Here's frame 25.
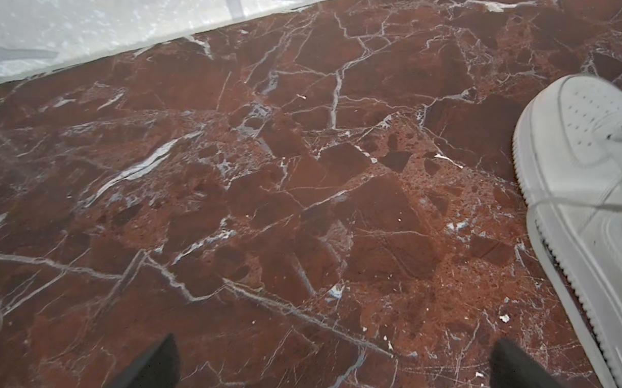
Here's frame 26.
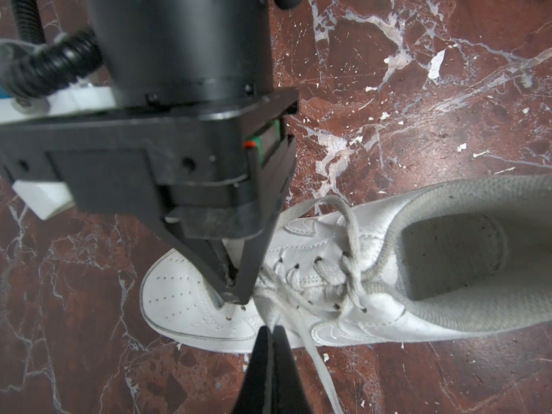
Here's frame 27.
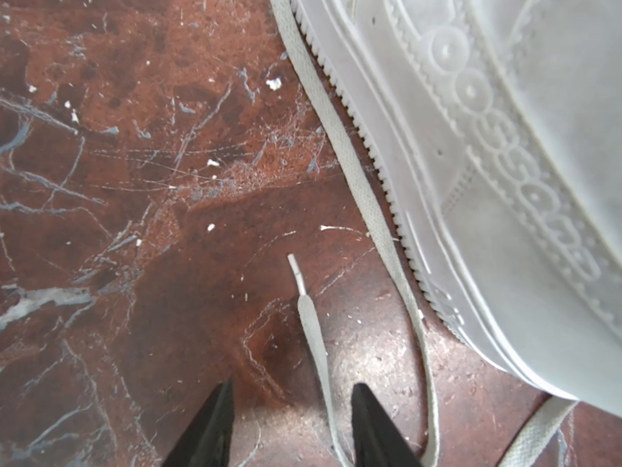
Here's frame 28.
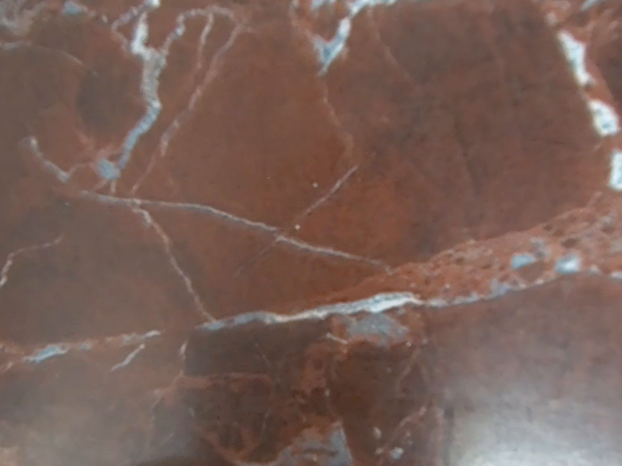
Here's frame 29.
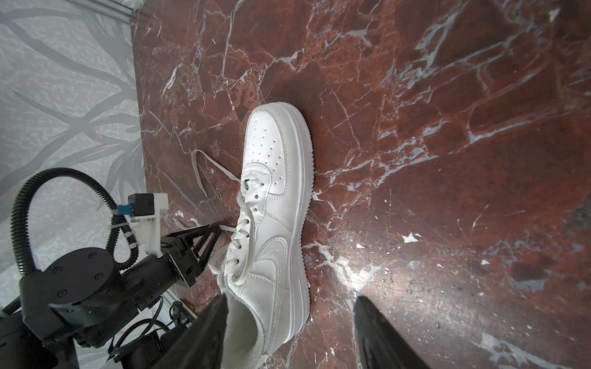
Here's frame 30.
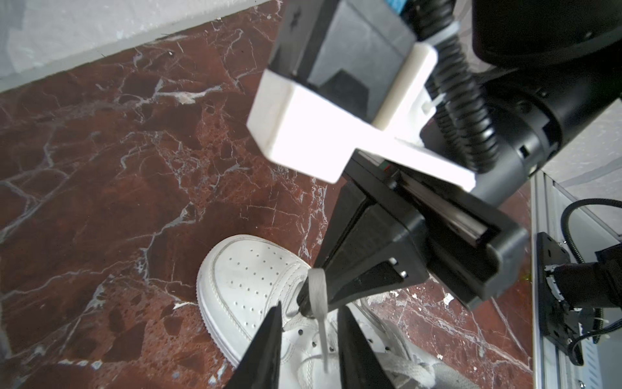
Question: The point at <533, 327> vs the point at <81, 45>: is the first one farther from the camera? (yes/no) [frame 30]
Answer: yes

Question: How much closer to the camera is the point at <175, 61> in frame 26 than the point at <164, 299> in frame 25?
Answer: 22.7 cm

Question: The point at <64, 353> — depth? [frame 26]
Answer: ~24.6 cm

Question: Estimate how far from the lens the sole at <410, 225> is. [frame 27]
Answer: ~11.9 cm

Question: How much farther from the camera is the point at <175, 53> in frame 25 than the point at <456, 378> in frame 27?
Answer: 30.1 cm

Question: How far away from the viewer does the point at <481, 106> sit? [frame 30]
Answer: ~7.6 cm

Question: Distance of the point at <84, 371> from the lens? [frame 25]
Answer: ~27.0 cm

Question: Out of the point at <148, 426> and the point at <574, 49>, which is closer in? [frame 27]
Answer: the point at <574, 49>

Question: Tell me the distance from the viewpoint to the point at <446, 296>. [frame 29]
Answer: ~18.1 cm

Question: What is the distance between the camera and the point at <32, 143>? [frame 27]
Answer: ~11.6 cm

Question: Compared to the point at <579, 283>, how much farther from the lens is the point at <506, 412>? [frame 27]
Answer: ~7.5 cm

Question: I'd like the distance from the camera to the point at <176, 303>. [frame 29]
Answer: ~56.8 cm

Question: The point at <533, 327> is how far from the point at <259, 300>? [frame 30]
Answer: ~43.8 cm

